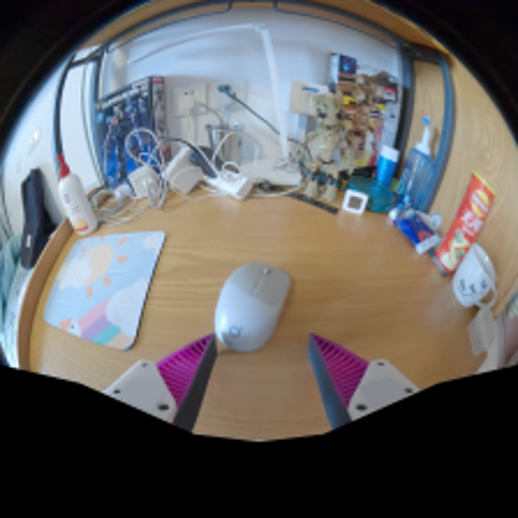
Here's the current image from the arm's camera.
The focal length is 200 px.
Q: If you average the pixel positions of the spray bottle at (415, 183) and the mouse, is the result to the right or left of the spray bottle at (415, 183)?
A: left
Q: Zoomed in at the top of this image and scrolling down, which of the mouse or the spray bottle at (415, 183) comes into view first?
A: the spray bottle
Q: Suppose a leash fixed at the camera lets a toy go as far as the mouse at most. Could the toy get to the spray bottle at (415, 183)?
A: no
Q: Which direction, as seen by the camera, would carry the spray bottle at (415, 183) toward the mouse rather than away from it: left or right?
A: left
